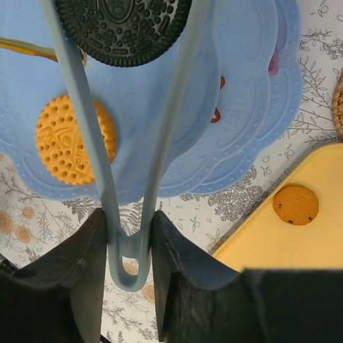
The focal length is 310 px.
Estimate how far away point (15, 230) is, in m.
0.476
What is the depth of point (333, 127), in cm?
29.7
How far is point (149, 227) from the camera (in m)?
0.132
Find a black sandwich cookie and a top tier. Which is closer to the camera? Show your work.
Black sandwich cookie: at (125, 21), depth: about 9.7 cm
Top tier: at (143, 104), depth: about 14.7 cm
Comparison: 9.7 < 14.7
Closer: black sandwich cookie
